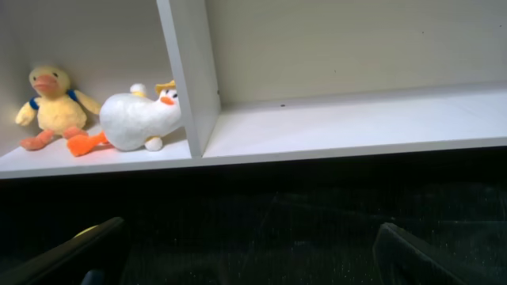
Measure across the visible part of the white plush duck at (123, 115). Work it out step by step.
True size ≈ 7.4 cm
Edges: (122, 93), (125, 149)
Size in pixels = √((125 - 122)² + (149 - 93)²) = 56 px
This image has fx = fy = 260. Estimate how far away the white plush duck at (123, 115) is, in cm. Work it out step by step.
Distance = focal length · true size / size in pixels = 260 · 7.4 / 56 = 34.4 cm
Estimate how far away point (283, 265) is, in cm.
27.7
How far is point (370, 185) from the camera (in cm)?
37.0
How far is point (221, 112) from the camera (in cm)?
45.5
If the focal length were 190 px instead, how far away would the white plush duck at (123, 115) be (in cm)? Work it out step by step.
Distance = focal length · true size / size in pixels = 190 · 7.4 / 56 = 25.1 cm
